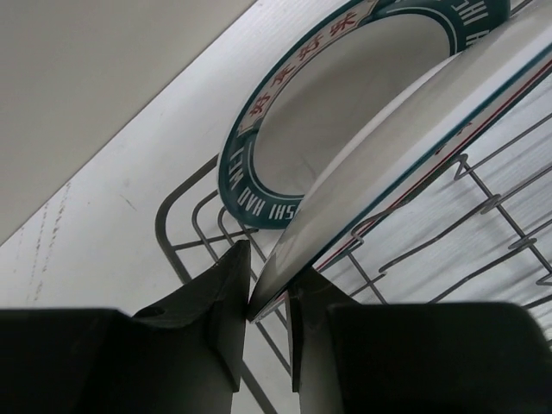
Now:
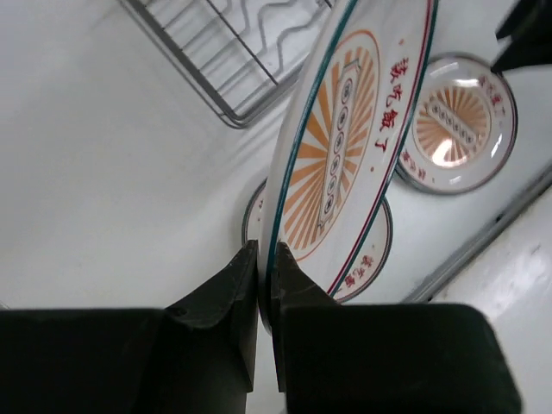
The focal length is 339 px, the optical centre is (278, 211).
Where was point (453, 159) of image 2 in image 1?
out of view
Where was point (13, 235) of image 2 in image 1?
out of view
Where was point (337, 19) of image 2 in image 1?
moved
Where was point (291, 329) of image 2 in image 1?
on the gripper
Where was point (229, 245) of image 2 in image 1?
out of view
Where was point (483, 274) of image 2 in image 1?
out of view
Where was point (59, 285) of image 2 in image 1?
out of view
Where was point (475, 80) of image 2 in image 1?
out of view
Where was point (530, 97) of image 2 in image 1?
out of view
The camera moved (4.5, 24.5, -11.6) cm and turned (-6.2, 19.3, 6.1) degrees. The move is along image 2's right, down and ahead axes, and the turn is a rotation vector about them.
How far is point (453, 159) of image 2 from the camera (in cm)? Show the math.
Same point in image 1: out of view, so can't triangulate
Depth by eye ≈ 46.4 cm
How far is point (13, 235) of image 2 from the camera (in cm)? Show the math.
Same point in image 1: out of view, so can't triangulate
Depth by eye ≈ 41.8 cm
